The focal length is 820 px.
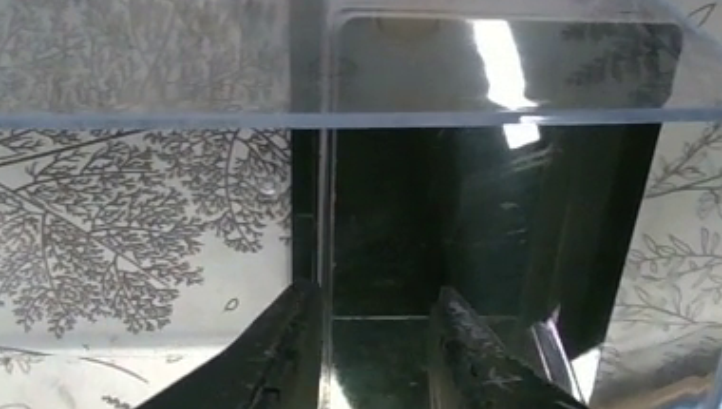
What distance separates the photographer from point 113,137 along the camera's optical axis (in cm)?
15.9

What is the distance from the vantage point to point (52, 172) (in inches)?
6.38

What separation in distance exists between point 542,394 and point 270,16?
0.068 metres

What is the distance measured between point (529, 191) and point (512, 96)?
51 millimetres

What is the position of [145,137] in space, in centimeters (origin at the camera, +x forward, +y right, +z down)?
(15.9, -4.2, -1.3)

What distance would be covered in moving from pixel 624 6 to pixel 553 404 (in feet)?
0.241

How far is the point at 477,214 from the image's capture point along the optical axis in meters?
0.152

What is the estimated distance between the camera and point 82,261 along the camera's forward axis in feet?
0.571

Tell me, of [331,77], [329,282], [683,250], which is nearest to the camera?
[331,77]

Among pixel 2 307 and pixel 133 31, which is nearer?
pixel 133 31

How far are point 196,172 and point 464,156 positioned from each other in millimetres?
54

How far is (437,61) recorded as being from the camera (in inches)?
4.33

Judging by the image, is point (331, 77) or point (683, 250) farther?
point (683, 250)

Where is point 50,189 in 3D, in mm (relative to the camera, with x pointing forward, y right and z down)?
(164, -62, -3)

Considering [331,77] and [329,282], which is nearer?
[331,77]

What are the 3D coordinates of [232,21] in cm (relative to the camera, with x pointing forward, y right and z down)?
(12.2, -1.9, -2.7)

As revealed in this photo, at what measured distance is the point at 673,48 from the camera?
119mm

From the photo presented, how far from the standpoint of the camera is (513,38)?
117 mm

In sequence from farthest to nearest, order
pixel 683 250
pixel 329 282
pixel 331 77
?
pixel 683 250
pixel 329 282
pixel 331 77

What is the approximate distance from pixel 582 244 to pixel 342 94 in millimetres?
72

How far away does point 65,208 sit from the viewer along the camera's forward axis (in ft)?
0.547

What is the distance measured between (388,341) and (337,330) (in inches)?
0.42

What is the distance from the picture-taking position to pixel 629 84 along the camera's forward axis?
4.15 inches
